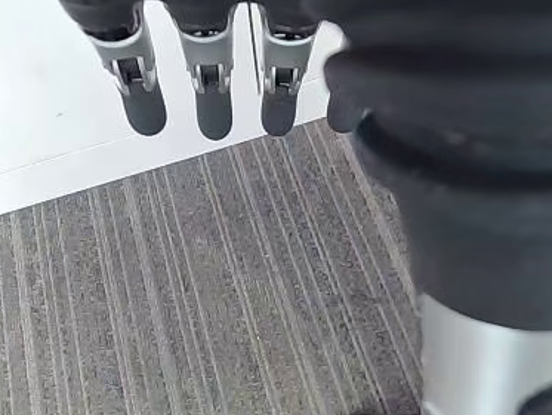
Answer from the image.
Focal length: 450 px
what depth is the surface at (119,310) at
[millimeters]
About 513 millimeters.
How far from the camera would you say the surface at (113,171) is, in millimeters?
About 552 millimeters.
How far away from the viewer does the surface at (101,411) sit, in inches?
About 18.8 inches.
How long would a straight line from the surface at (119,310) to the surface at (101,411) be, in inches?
About 3.9 inches.
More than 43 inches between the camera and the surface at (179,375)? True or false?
False.
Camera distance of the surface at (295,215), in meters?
About 0.542 meters.
